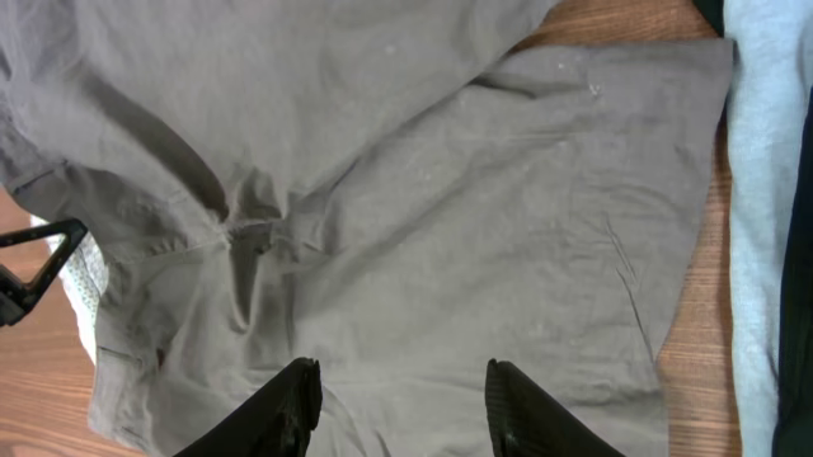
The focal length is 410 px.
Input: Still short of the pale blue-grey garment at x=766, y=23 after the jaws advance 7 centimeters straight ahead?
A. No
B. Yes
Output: B
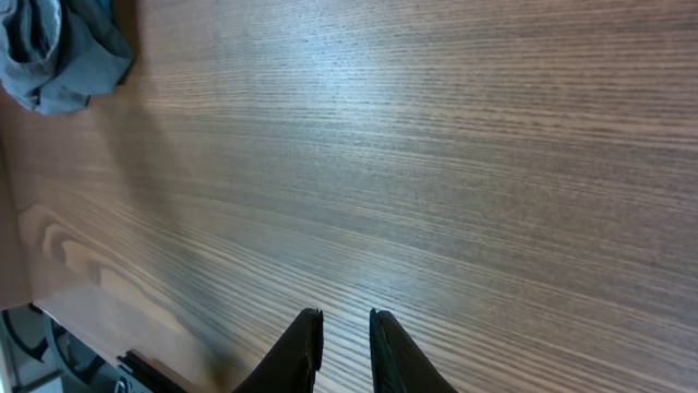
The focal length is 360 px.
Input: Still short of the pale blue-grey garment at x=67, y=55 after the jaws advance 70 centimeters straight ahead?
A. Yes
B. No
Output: B
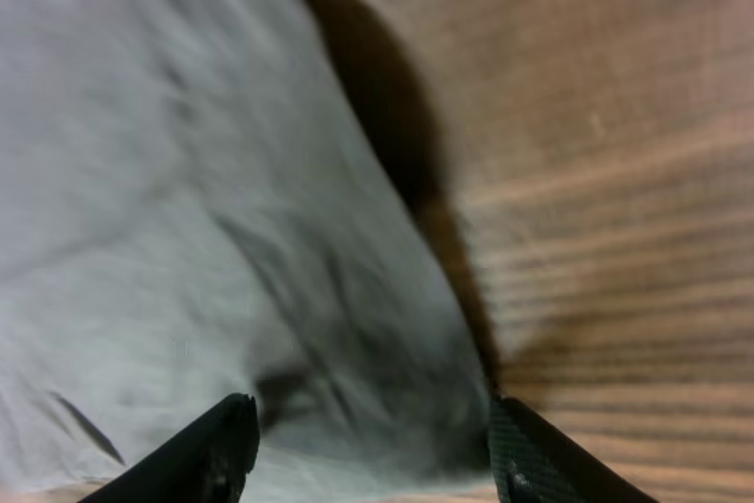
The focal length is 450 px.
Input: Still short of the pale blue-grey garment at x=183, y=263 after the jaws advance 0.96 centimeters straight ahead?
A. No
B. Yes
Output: B
